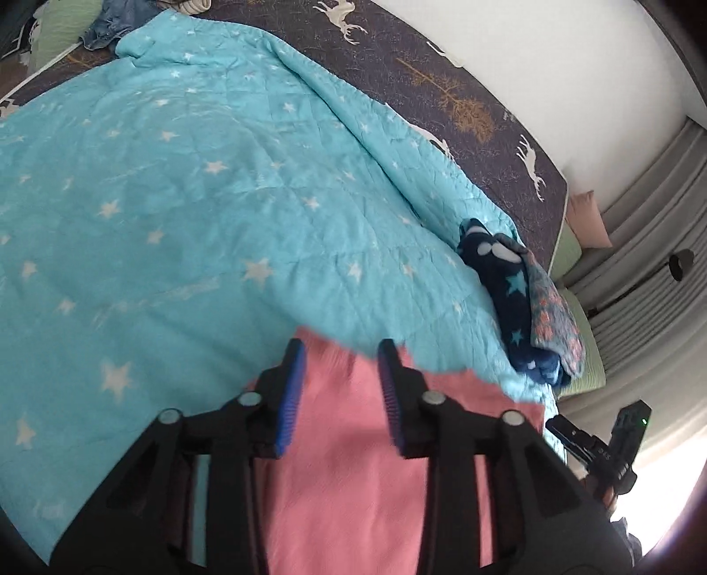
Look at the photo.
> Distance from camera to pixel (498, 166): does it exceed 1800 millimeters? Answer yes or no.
no
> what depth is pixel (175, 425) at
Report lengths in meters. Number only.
0.060
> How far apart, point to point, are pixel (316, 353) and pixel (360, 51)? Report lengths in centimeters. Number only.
89.7
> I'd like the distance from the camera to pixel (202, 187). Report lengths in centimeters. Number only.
24.0
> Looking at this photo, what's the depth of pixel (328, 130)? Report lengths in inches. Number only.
20.7
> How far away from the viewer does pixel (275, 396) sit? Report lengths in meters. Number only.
0.081
